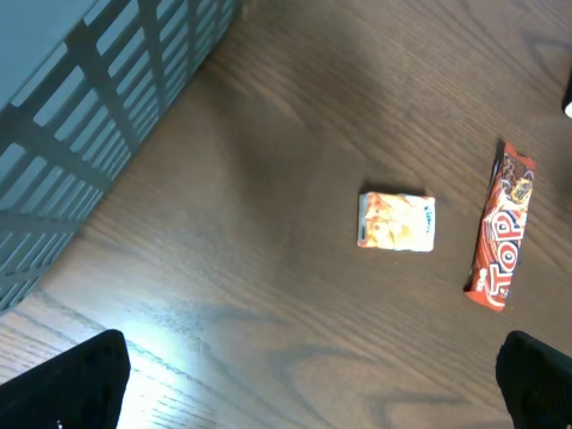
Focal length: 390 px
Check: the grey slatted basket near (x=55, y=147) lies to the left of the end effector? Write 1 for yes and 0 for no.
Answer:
1
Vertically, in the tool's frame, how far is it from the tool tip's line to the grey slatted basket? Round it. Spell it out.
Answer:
Two centimetres up.
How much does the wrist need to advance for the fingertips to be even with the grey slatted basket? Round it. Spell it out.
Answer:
Eleven centimetres.
